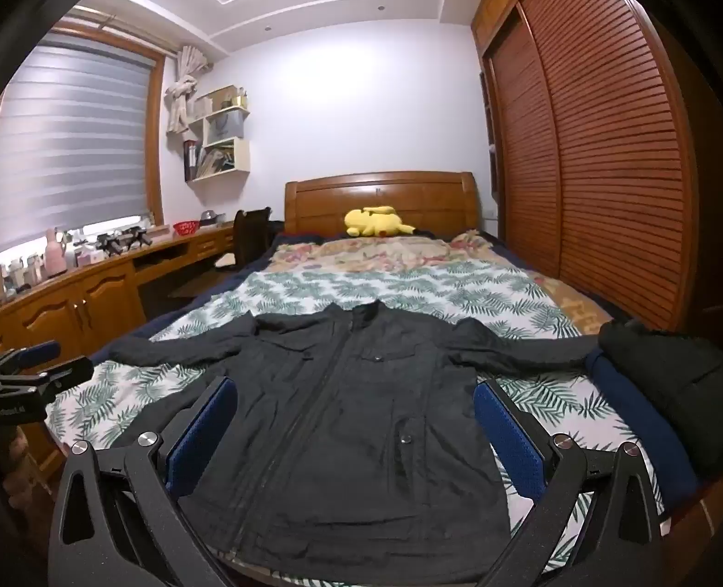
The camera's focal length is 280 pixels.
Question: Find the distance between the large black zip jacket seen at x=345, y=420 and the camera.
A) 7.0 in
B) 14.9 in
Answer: B

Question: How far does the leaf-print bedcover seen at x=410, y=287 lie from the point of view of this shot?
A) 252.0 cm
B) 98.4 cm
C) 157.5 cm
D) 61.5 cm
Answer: B

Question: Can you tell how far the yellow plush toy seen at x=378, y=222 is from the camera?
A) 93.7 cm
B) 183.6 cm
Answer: B

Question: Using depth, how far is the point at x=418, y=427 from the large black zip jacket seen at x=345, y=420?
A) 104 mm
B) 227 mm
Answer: A

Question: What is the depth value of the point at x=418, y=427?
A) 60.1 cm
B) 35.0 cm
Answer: B

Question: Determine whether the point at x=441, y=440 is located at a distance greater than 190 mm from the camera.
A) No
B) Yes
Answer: B

